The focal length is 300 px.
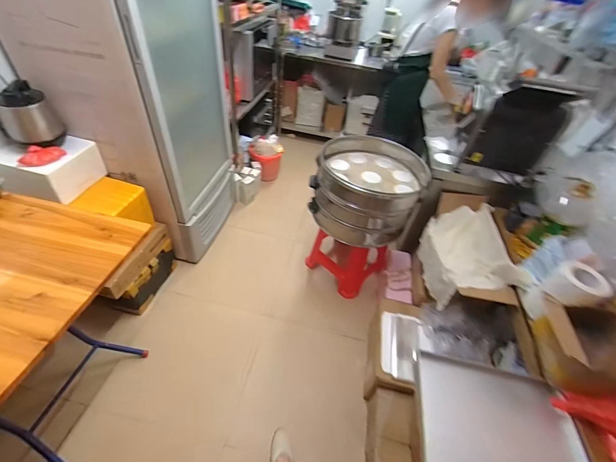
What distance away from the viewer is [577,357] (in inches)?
30.35

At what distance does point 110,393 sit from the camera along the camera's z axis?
1346mm

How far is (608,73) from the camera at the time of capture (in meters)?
1.337

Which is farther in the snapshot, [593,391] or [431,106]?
[431,106]

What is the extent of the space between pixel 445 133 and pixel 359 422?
151.8 centimetres

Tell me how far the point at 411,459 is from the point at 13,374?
1255 millimetres

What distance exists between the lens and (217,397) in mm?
1375

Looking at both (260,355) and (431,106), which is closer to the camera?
(260,355)

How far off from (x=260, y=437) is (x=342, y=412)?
14.80 inches

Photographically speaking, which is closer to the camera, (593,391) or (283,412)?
(593,391)

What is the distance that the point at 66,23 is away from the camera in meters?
1.028

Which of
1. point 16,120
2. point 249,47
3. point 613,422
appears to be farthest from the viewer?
point 249,47

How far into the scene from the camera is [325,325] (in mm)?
1743

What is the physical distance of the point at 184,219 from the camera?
165.3 centimetres

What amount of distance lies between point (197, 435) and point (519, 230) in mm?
1601

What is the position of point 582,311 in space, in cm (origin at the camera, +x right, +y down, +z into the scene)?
(78.6, 23.1, 85.9)

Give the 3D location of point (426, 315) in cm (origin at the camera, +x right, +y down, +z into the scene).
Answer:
(56.7, 40.4, 144.0)

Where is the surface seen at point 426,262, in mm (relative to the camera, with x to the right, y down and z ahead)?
(572, 151, 1453)

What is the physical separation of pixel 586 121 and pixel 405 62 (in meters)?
1.011

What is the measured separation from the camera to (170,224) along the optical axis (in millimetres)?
1663

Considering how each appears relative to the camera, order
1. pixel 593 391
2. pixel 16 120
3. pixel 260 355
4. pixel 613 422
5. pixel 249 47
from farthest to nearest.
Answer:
pixel 249 47 → pixel 260 355 → pixel 16 120 → pixel 593 391 → pixel 613 422

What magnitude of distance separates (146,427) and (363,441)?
36.53 inches

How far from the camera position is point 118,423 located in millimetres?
1280
